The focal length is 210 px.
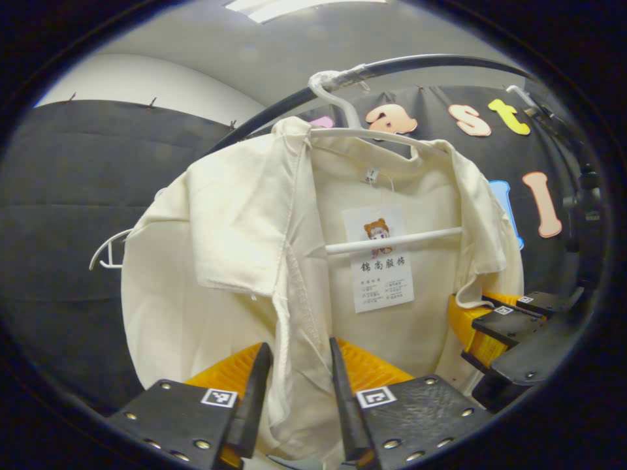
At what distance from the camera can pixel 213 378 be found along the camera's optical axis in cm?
7.2

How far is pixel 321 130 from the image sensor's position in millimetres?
140

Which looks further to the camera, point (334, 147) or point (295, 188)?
point (334, 147)

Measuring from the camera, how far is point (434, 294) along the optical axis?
144 millimetres

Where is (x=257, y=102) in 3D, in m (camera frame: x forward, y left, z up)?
(1.990, 0.633, 1.838)

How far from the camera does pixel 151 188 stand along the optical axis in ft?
2.231

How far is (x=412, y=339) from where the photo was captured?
134 mm

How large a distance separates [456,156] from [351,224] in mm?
126

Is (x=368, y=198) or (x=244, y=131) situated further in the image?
(x=244, y=131)

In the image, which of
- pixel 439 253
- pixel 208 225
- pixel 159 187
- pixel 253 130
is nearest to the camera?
pixel 208 225

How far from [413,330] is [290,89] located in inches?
106.06

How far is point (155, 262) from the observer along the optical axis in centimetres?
11.8

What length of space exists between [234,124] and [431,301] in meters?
1.632

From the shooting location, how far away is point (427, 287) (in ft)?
0.481

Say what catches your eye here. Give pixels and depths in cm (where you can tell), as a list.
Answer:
- black rail (421, 62)
- cream shirt (231, 235): 9.7 cm
- white hanger (396, 241)

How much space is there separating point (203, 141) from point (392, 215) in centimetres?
124.4

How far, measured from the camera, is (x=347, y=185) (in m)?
0.168

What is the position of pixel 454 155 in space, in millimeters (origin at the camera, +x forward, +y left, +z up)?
(143, -129, 81)
